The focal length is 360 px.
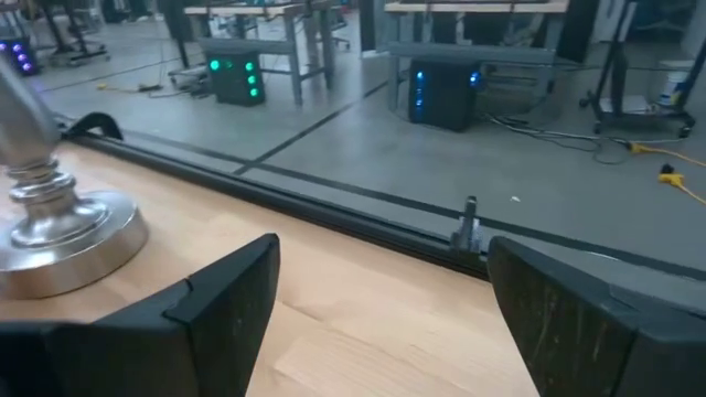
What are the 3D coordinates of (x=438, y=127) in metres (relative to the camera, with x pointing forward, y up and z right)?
(2.904, 0.586, 0.680)

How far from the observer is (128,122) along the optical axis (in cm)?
326.4

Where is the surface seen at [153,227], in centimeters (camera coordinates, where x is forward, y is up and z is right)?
(38.2, -3.0, -21.6)

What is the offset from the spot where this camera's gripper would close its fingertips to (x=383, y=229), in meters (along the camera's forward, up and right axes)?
(0.227, -0.010, 0.016)

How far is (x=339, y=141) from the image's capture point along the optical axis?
274.9 cm

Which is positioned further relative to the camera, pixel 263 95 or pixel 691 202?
pixel 263 95

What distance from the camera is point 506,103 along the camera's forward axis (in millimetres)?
3190

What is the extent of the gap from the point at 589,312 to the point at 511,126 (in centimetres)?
312.8

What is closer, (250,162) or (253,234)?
(253,234)

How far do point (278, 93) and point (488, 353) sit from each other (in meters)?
3.952

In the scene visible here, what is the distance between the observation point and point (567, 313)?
0.240 ft

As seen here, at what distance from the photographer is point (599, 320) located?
0.065 metres

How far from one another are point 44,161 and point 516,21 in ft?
10.273

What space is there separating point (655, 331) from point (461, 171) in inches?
91.22

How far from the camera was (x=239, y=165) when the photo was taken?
2.476 metres

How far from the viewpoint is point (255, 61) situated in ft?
10.979

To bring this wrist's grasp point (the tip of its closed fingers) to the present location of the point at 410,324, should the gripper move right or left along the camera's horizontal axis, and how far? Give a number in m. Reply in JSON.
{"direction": "right", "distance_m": 0.031}

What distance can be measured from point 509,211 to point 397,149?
0.960m

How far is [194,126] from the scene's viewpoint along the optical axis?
313.0 cm

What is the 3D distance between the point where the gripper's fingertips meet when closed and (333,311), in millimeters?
185

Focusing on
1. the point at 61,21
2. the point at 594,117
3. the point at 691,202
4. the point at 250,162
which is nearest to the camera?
the point at 691,202

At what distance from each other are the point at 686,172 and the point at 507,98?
1.424 m

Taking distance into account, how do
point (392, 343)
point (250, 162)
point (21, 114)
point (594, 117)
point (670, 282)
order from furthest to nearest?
1. point (594, 117)
2. point (250, 162)
3. point (670, 282)
4. point (21, 114)
5. point (392, 343)

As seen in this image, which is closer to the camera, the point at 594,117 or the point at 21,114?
the point at 21,114

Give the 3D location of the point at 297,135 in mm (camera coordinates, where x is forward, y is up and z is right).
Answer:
(2887, 519, -463)

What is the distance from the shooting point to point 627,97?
2818mm

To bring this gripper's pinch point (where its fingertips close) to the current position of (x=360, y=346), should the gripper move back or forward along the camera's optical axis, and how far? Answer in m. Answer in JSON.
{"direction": "forward", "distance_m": 0.142}
